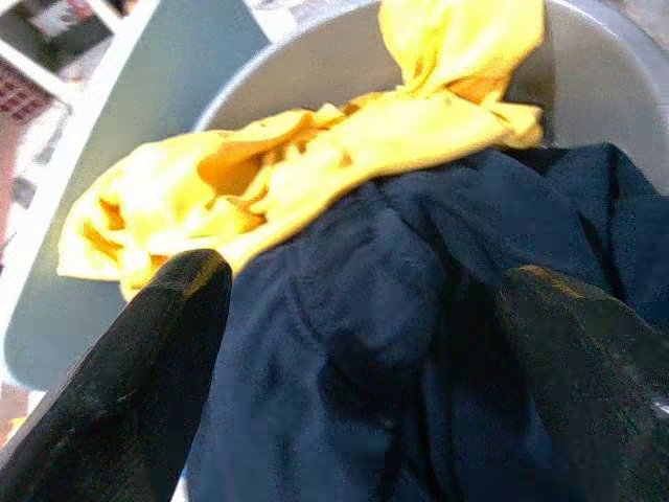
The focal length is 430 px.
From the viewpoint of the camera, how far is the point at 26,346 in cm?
26.0

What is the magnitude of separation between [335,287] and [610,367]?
0.09m

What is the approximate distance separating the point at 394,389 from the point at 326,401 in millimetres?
19

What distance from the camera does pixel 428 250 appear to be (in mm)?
135

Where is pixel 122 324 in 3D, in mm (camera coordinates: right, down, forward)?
(-35, 11, 69)

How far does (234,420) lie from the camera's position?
13.2 centimetres

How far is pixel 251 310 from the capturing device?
0.15 m

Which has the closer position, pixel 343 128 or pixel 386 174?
pixel 386 174

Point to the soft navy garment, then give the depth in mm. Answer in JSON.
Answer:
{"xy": [417, 315], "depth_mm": 122}

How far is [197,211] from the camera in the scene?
0.20m

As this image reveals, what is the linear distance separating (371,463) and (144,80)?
0.32 m

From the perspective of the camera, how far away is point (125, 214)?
0.744 ft

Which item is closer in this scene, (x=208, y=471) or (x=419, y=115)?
(x=208, y=471)

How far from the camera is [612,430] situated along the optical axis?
6.5 cm

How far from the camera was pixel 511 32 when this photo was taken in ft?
0.86

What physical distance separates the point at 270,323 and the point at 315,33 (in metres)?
0.28

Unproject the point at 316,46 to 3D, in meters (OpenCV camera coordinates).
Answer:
(-0.019, -0.166, 0.337)

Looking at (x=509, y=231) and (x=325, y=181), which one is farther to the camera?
(x=325, y=181)
